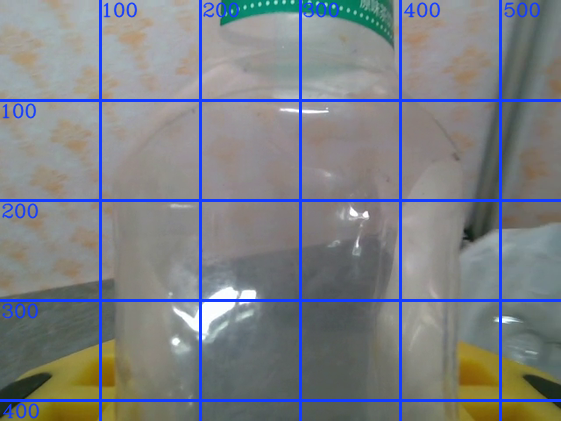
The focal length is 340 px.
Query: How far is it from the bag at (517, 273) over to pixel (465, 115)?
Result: 364 mm.
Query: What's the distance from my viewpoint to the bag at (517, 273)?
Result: 219 mm.
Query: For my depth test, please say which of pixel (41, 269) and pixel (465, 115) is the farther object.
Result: Pixel (41, 269).
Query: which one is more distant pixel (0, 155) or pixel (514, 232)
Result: Pixel (0, 155).
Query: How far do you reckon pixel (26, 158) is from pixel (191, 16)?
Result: 335 mm.
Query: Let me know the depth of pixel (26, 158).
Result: 515 mm.
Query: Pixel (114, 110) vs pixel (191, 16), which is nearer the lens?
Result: Pixel (191, 16).
